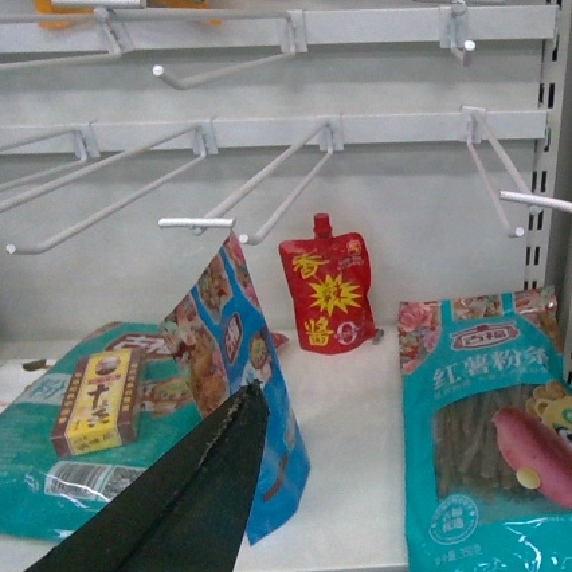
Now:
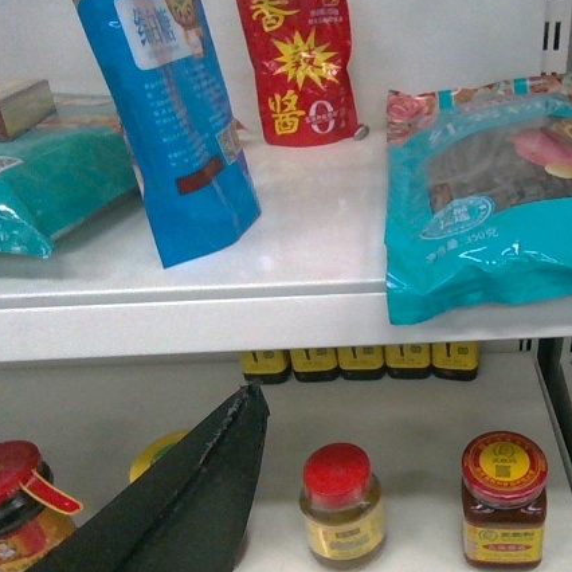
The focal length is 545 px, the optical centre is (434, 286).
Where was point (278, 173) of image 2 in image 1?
[317, 401]
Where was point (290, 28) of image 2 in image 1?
[322, 273]
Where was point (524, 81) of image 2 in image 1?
[510, 295]
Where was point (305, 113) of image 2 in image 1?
[334, 332]
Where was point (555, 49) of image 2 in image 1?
[535, 264]
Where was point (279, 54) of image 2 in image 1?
[314, 292]
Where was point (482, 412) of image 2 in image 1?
hidden
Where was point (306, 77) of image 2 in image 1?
[335, 306]
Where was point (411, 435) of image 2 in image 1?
hidden
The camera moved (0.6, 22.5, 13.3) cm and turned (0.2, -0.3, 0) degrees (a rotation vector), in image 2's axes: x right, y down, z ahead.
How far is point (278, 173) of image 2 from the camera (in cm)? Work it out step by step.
In image 1: (317, 401)
Lens distortion: small
Without the rotation = (317, 401) rotated by (-0.2, 0.3, 0) degrees = (320, 403)
Shift in y = 403 - 173 = 230 px
Pixels from centre = 403 - 286 = 117 px
Depth = (focal length · move down - pixels from centre · move ahead) / shift = (545 · 22.5 - 117 · 13.3) / 230 = (12262.5 - 1556.1) / 230 = 10706.4 / 230 = 46.5 cm
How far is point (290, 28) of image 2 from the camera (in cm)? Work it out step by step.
In image 1: (322, 273)
Lens distortion: small
Without the rotation = (322, 273) rotated by (-0.2, 0.3, 0) degrees = (325, 275)
Shift in y = 275 - 28 = 247 px
Pixels from centre = 275 - 286 = -11 px
Depth = (focal length · move down - pixels from centre · move ahead) / shift = (545 · 22.5 - (-11) · 13.3) / 247 = (12262.5 - (-146.3)) / 247 = 12408.8 / 247 = 50.2 cm
